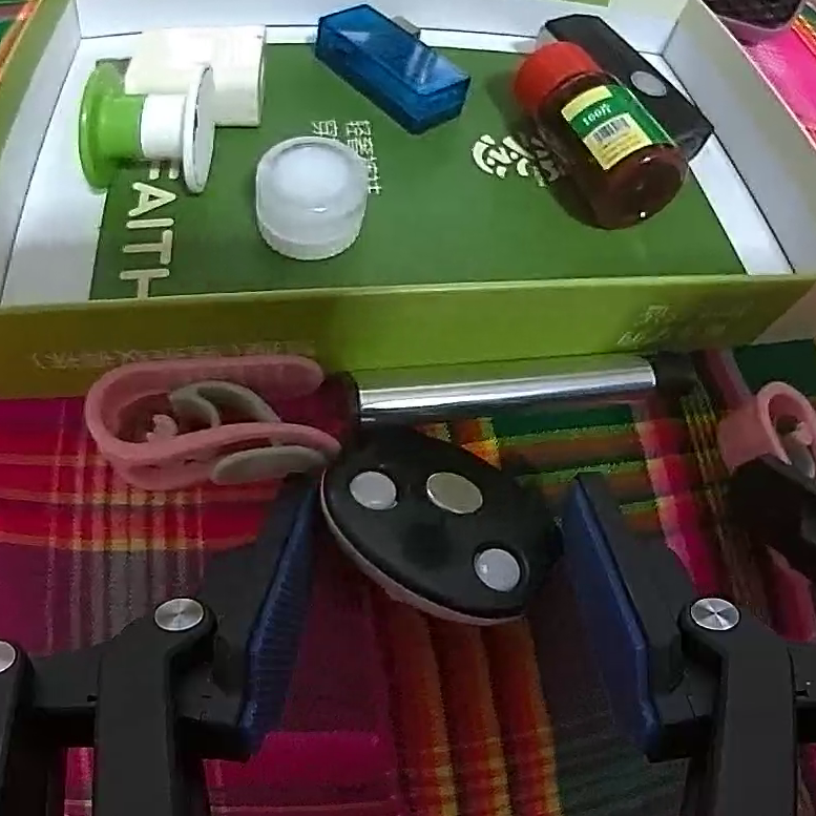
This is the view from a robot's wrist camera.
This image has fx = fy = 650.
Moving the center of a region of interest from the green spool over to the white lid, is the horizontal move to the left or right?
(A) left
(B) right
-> (B) right
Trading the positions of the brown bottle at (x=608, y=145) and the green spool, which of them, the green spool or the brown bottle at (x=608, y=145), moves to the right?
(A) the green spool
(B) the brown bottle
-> (A) the green spool
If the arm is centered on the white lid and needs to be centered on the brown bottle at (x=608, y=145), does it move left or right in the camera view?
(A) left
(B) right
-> (B) right
